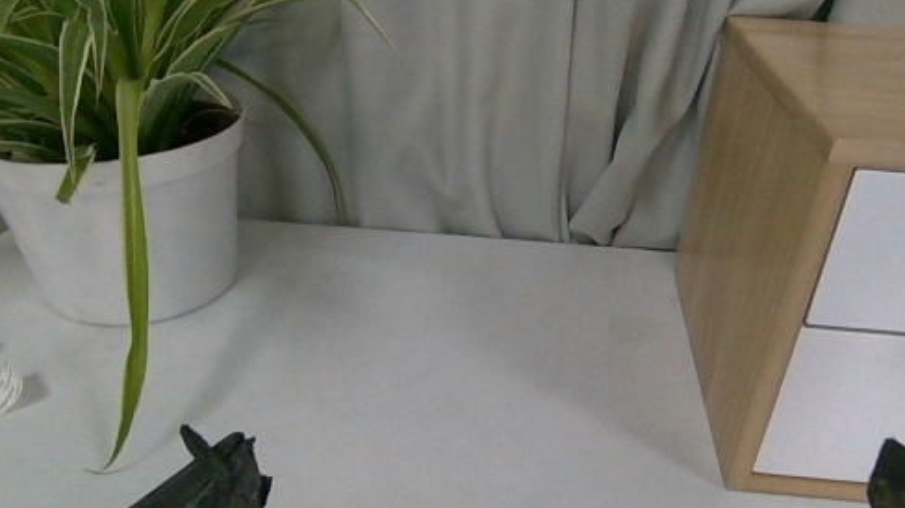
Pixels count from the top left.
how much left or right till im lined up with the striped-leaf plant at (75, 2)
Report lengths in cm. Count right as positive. -20.1
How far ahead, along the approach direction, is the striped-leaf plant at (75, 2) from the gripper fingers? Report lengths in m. 0.292
